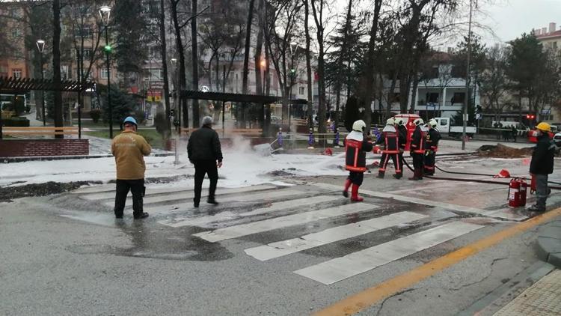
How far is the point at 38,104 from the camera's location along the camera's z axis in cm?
4953

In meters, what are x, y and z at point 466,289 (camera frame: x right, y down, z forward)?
(1.93, 1.36, 4.60)

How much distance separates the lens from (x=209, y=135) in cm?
836

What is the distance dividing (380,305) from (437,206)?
209 inches

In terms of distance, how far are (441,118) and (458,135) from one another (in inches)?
145

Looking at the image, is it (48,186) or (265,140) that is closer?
(48,186)

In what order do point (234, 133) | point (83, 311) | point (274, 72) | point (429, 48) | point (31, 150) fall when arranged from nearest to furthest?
1. point (83, 311)
2. point (31, 150)
3. point (234, 133)
4. point (429, 48)
5. point (274, 72)

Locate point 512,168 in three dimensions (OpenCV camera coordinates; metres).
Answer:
(9.76, 0.43, 18.70)

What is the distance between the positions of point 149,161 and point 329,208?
9943 mm

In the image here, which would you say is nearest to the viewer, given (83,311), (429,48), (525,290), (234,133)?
(83,311)

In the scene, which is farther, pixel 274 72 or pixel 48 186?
pixel 274 72

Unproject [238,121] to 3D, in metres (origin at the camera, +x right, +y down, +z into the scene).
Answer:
(-2.26, -1.98, 24.16)

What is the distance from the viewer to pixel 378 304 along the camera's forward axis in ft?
13.7

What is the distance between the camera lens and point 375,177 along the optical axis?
1372 cm

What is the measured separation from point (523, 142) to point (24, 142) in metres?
42.9

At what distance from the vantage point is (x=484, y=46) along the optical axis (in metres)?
59.2

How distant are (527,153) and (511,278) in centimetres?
2369

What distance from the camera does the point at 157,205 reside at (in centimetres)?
855

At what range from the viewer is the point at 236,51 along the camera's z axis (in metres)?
41.6

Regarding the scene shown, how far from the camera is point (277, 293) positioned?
438 centimetres

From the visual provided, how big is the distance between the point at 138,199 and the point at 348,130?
3462 centimetres

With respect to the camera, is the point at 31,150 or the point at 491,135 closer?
the point at 31,150

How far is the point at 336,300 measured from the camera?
13.9 ft
